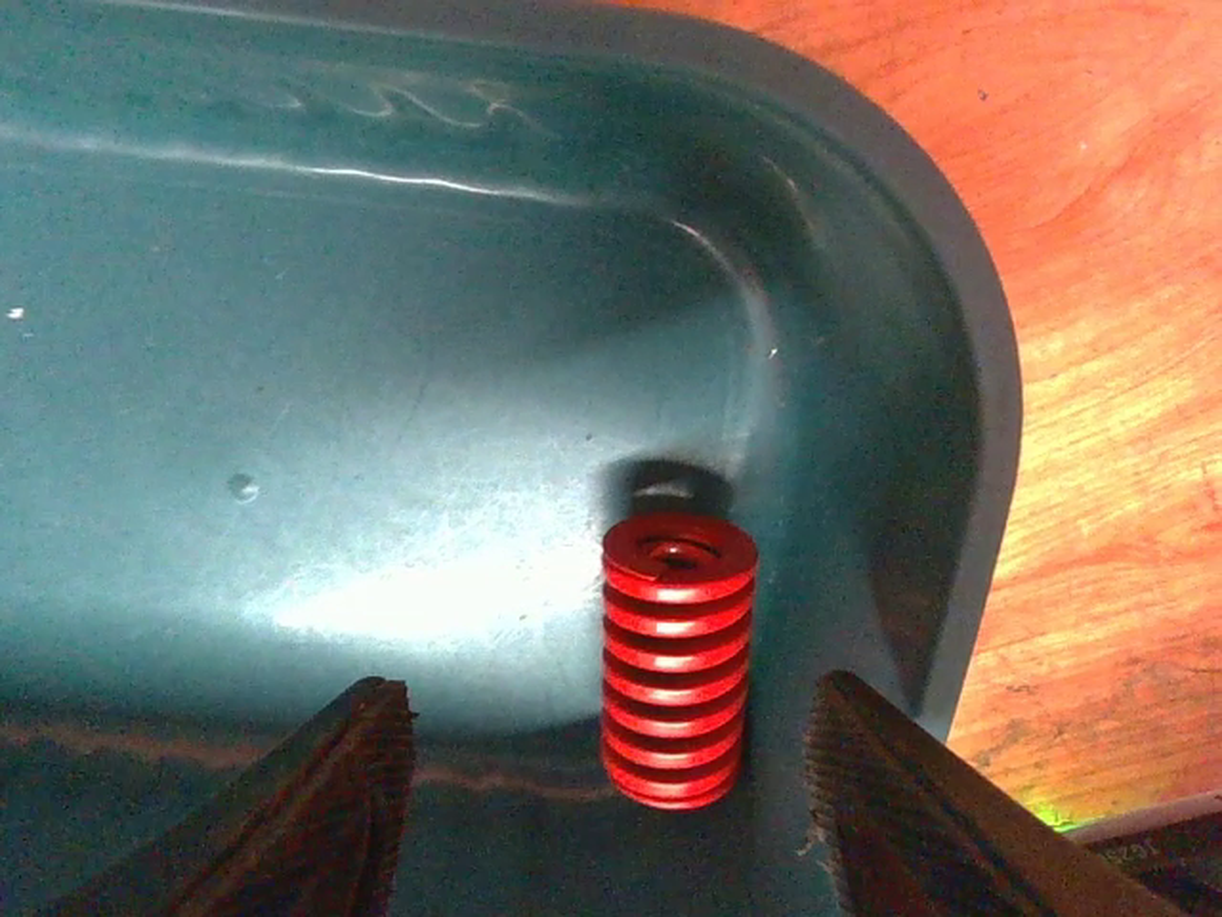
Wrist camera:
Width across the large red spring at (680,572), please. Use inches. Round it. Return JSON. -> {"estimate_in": 1}
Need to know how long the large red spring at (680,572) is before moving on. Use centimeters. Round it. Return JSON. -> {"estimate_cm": 6}
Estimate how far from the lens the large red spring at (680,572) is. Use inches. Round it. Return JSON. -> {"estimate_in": 5}
